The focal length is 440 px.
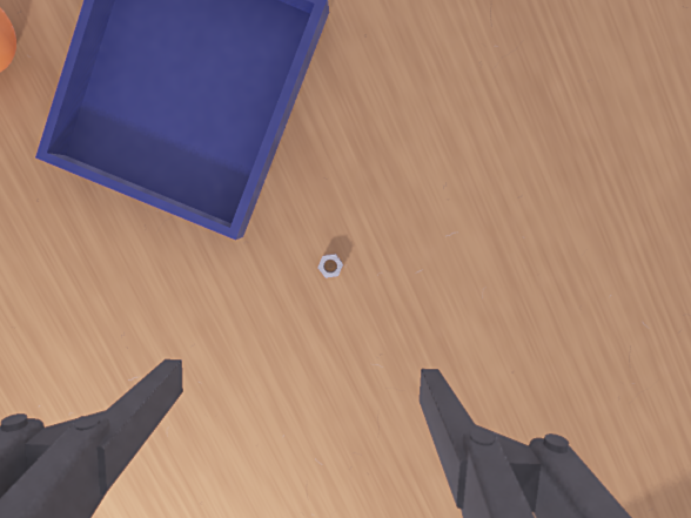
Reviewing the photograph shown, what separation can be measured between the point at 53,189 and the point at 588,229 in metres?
0.473

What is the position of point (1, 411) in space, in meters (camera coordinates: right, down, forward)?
(-0.330, 0.147, 0.416)

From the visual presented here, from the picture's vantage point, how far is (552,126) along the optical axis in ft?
1.236

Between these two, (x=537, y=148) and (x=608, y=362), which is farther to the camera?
(x=608, y=362)

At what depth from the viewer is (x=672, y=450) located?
16.35 inches

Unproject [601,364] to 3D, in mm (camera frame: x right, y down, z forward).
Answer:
(231, 96, 405)

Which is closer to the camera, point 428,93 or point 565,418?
point 428,93

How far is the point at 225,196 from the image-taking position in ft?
1.259

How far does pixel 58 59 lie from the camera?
0.372m

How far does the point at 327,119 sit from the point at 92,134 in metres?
0.205

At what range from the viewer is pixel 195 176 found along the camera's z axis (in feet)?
1.252

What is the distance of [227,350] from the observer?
1.331 feet

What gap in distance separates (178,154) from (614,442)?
0.474 meters

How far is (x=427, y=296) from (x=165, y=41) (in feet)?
1.032

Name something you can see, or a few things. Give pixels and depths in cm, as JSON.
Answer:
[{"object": "nut", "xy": [330, 273], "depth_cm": 38.5}, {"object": "tray", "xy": [183, 88], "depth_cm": 37.2}]

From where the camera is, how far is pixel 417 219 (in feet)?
1.273

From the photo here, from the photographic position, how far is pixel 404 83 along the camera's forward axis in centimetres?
37.3
